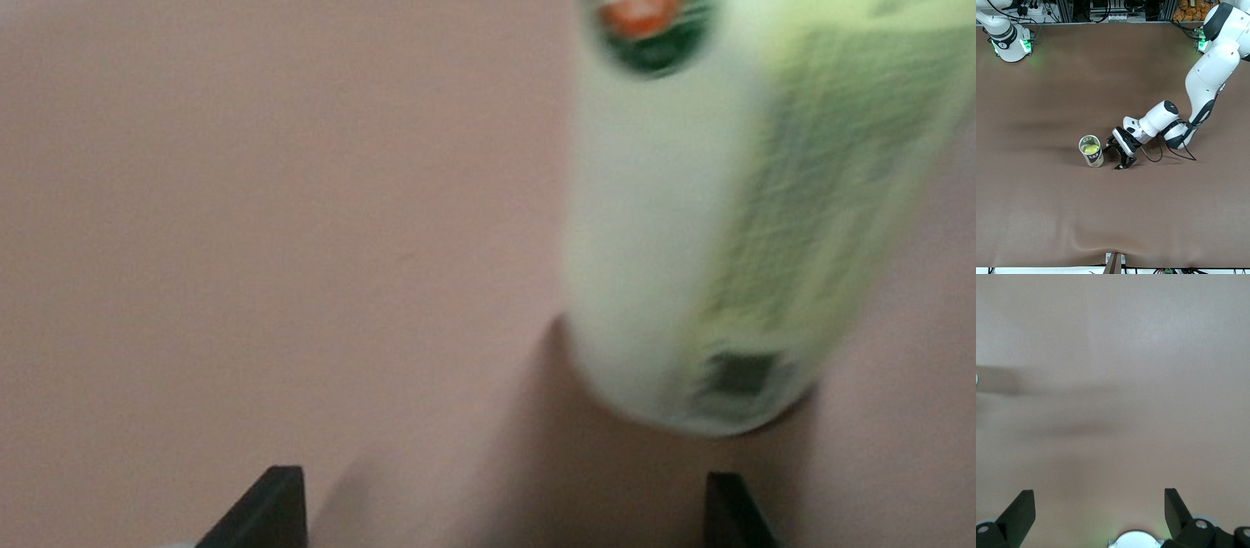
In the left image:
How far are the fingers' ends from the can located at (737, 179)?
4.0 in

